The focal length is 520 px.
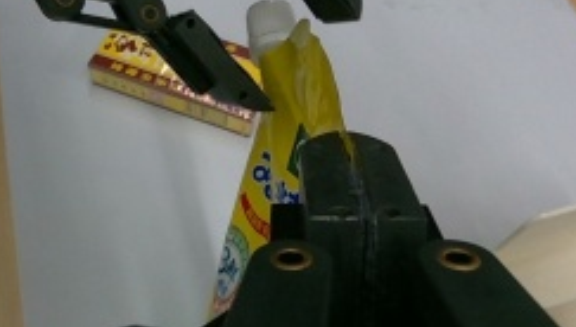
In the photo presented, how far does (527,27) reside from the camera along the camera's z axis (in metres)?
0.456

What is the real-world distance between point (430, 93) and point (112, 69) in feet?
0.781

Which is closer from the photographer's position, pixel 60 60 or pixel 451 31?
pixel 60 60

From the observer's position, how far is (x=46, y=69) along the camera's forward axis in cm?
37.0

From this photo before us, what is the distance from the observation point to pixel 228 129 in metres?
0.360

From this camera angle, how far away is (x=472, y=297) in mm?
63

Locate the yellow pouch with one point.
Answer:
(276, 178)

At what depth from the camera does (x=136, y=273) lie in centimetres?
30.9

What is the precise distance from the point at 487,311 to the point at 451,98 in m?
0.367

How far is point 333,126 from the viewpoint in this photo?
0.426 feet

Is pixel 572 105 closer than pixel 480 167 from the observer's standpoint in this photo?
No

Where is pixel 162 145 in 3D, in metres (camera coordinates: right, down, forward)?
(-0.085, -0.013, 0.352)

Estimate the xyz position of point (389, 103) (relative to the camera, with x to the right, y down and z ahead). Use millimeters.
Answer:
(79, -47, 395)

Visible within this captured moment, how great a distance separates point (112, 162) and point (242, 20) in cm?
16.0

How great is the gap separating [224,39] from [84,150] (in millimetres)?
138

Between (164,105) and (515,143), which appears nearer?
(164,105)

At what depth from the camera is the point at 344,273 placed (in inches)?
3.19

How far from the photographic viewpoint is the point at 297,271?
6.9 centimetres
